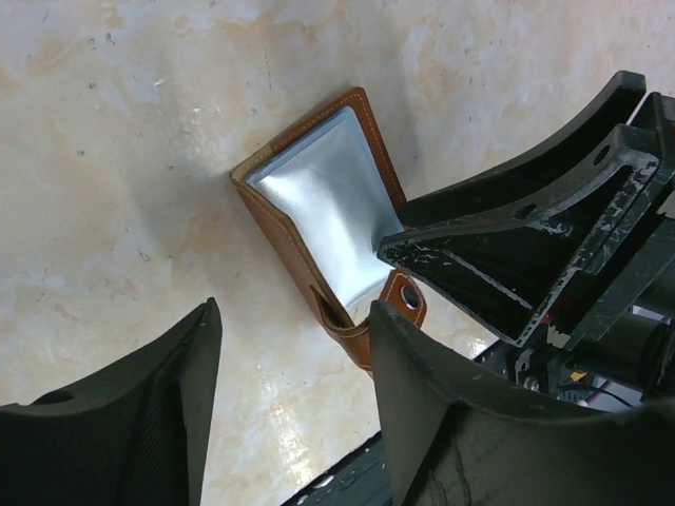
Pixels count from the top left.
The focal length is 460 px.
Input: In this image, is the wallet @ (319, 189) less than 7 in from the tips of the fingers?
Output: Yes.
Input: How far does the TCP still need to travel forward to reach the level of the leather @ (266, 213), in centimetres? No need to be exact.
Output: 7 cm.
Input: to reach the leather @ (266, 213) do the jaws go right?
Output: No.
